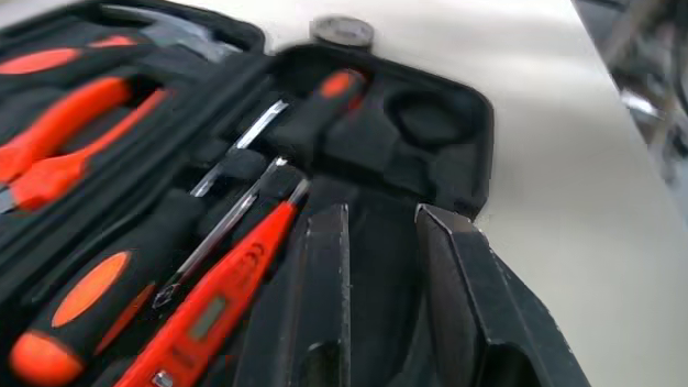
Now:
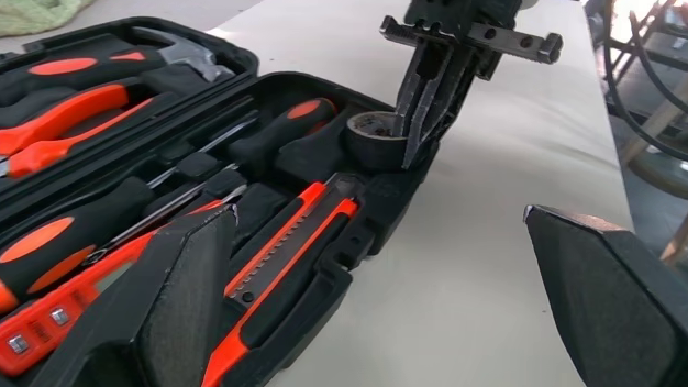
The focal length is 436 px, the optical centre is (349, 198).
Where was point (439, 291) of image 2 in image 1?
[531, 267]
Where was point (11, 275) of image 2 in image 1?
[74, 337]
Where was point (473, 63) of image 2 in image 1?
moved
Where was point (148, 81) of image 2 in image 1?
[147, 70]
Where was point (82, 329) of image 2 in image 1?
on the gripper
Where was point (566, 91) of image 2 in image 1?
[569, 38]
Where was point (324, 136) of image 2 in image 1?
[367, 113]
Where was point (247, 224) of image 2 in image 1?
hidden
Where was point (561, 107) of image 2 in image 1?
[571, 54]
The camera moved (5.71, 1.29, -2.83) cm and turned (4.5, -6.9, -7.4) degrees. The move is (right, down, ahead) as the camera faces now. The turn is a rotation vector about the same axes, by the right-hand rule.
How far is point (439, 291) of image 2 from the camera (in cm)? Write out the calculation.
In image 1: (531, 267)
Lens distortion: small
Corrected for the turn = (531, 267) rotated by (-4.5, 6.9, 7.4) degrees = (586, 336)
Parallax in x = 586 − 439 = 147 px
Pixels from centre = 586 − 349 = 237 px
Depth = (focal length × move right − pixels from centre × move ahead) ÷ parallax = (436 × 5.71 − 237 × (-2.83)) ÷ 147 = (2489.56 − (-670.71)) ÷ 147 = 3160.27 ÷ 147 = 21.5 cm
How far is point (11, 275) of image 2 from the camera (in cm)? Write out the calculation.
In image 1: (74, 337)
Lens distortion: too large to triangulate
Depth ≈ 16.5 cm
